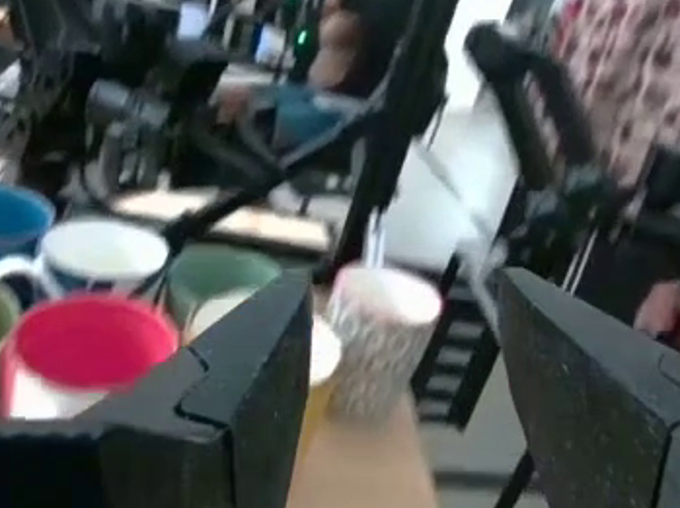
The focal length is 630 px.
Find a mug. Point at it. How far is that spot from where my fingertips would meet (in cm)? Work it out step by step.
Where the fingertips would meet: at (415, 299), depth ≈ 11.0 cm
Mug: at (90, 341), depth ≈ 37.0 cm
Forward = object depth - fingertip depth = 37.0 - 11.0 = 26.0 cm
Right of the fingertips ≈ -16.6 cm
Down from the fingertips ≈ 7.1 cm
Total distance = √(forward² + right² + down²) = √(26.0² + (-16.6)² + 7.1²) = 31.7 cm
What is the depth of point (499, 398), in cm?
220.7
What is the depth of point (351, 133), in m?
0.71
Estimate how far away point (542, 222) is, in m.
0.83
